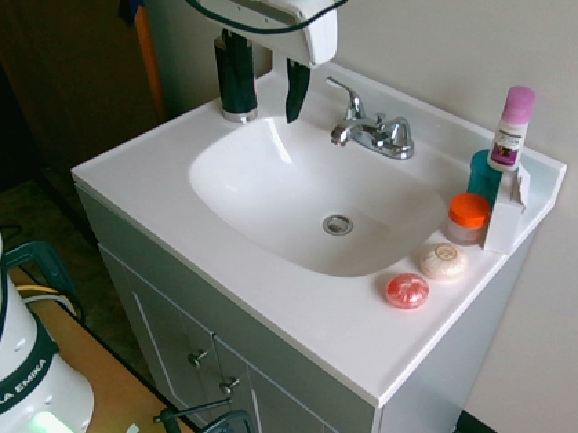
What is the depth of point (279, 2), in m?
0.577
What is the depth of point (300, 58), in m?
0.605
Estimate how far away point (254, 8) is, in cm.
60.9
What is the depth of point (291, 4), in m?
0.562
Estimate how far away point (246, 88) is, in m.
0.724
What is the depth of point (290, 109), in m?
0.673
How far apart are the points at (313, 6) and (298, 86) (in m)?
0.113
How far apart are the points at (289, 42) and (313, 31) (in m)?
0.046
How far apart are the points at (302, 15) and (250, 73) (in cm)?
17.7
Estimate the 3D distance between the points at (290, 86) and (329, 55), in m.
0.072
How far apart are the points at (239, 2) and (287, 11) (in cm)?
7.5
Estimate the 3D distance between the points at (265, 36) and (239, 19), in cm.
4.3
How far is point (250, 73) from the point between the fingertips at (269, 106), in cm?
5.1
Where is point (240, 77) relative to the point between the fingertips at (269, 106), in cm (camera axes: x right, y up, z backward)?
-3.6, 3.5, 0.9
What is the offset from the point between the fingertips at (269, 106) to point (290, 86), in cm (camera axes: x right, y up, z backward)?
3.4, 0.8, 6.5
